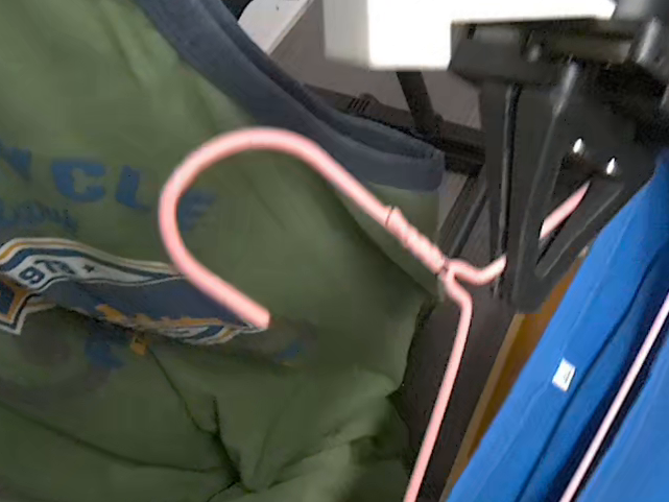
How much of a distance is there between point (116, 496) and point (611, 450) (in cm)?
36.3

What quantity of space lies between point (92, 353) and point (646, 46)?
1.332 ft

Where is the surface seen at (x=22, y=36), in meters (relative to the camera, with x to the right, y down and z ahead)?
(-0.101, -0.071, 0.294)

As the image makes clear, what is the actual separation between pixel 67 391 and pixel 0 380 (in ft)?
0.131

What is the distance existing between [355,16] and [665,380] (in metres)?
0.206

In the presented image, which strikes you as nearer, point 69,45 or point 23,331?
point 69,45

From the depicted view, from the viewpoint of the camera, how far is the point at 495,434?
28.0 centimetres

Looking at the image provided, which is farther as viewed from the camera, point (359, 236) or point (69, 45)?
point (359, 236)

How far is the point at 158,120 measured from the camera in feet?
1.050

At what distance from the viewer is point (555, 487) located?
0.294m

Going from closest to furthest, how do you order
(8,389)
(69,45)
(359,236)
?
(69,45) < (359,236) < (8,389)

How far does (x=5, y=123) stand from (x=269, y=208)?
0.104 metres

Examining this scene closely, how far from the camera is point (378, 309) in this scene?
45.9 cm

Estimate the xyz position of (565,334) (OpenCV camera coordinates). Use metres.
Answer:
(0.095, 0.033, 0.280)

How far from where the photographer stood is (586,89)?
0.763ft

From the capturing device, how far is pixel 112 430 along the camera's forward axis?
52.6cm

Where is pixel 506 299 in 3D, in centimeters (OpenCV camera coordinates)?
(6.5, 1.7, 26.0)

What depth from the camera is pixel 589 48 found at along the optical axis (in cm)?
22.6

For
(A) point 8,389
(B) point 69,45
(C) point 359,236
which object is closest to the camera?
(B) point 69,45

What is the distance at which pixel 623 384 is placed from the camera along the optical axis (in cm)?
28.4

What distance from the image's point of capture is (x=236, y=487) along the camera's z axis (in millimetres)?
555

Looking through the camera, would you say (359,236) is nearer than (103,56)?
No

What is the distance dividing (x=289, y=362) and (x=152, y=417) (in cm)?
9.7
